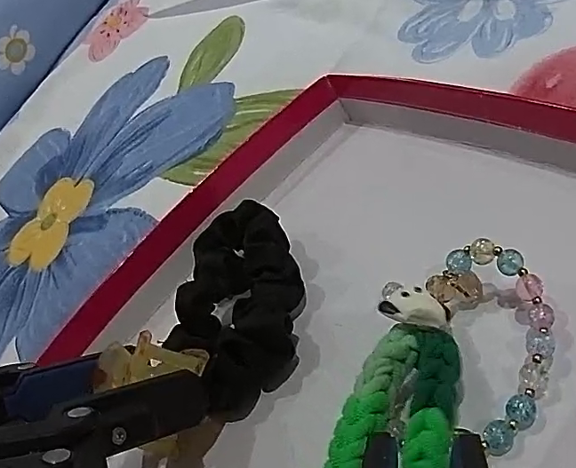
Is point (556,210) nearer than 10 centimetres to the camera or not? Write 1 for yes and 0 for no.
0
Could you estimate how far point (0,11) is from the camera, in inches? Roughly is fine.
The camera sees point (0,11) at a depth of 20 inches.
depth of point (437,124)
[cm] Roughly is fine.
Along the camera's viewing axis, point (437,124) is 22 centimetres out.
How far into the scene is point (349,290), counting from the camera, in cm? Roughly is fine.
The camera sees point (349,290) at a depth of 19 centimetres.
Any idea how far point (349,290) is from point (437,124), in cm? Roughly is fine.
The distance of point (349,290) from point (437,124) is about 8 centimetres.
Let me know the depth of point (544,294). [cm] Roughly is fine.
Seen from the camera, point (544,294) lies at a depth of 15 centimetres.
